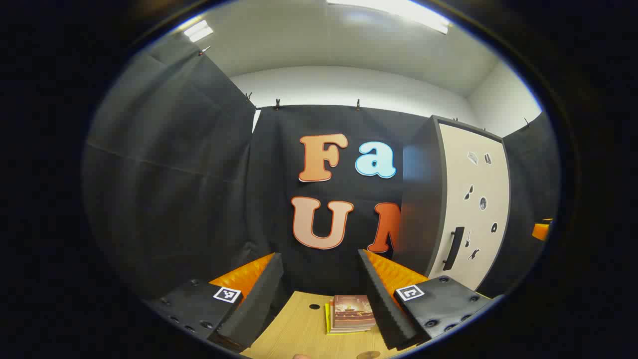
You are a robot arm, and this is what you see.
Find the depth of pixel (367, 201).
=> That's 82.2 centimetres.
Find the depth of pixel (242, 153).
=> That's 90.1 centimetres.
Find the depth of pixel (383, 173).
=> That's 86.0 centimetres.
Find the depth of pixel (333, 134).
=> That's 98.3 centimetres.
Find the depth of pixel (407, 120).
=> That's 94.3 centimetres.
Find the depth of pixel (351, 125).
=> That's 99.0 centimetres.
